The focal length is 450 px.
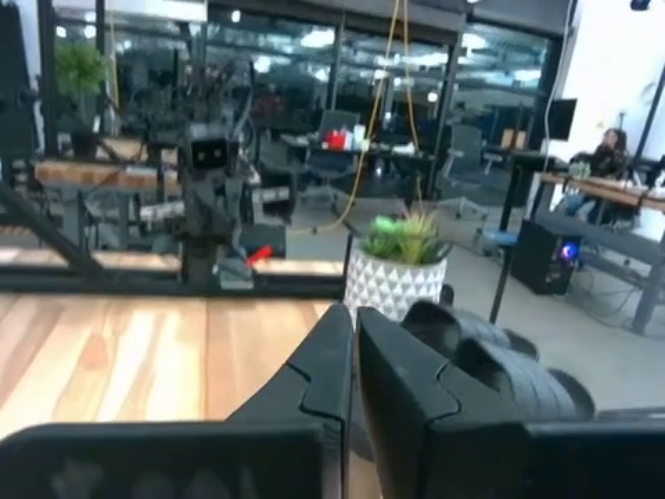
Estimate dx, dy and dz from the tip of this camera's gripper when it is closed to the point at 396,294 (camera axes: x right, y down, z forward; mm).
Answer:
(73, 38, 456)

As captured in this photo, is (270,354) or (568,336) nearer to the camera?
(270,354)

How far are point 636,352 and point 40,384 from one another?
2.95 metres

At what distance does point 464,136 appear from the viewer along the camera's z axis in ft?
15.84

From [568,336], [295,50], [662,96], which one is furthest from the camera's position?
[295,50]

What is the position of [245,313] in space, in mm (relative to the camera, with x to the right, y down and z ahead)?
(-125, 93, 651)

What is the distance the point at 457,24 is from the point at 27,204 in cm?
492.9

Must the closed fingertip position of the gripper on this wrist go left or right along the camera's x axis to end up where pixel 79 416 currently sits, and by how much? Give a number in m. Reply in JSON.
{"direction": "left", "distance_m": 0.240}

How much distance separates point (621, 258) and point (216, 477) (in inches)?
158.27

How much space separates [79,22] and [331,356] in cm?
395.3

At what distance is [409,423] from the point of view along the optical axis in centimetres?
7.1

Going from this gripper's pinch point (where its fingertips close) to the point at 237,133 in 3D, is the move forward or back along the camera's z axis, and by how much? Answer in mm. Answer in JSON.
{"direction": "forward", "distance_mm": 411}

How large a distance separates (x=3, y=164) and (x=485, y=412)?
1859 millimetres

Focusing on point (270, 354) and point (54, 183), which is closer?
point (270, 354)

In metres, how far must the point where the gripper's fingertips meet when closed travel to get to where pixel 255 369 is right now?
0.44

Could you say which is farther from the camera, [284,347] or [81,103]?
[81,103]

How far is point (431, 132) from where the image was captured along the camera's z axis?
482.4cm

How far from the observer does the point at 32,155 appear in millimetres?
1586

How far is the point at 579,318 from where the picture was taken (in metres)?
2.97

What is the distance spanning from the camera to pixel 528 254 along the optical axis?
342.8 centimetres

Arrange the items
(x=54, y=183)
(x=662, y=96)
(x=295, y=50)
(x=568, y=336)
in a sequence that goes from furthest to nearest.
(x=295, y=50), (x=662, y=96), (x=568, y=336), (x=54, y=183)

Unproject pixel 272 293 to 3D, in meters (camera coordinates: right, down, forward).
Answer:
(-0.095, 0.068, 0.708)

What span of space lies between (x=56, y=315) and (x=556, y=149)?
4165mm

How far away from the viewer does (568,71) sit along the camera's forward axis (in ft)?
15.69

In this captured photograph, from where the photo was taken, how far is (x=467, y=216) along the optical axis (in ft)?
16.54

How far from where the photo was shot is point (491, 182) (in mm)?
4825

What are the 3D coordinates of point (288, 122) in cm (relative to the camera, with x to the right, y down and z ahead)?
(-43.6, -126.6, 447.9)
